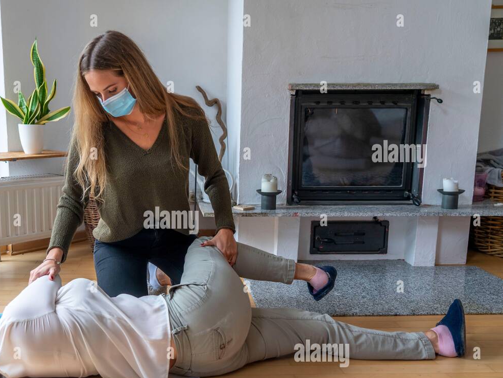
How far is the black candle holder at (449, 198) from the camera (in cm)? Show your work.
Edge pixels: (437, 190), (464, 190)
True span ≈ 14.6 cm
Apparent span = 464 − 437 = 27 px
Focal length ≈ 610 px
Distance = focal length × true span ÷ apparent span = 610 × 14.6 ÷ 27 = 329.9 cm
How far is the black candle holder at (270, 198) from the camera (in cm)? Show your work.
Edge pixels: (256, 192), (281, 192)
True span ≈ 13.1 cm
Apparent span = 281 − 256 = 25 px
Distance = focal length × true span ÷ apparent span = 610 × 13.1 ÷ 25 = 319.6 cm
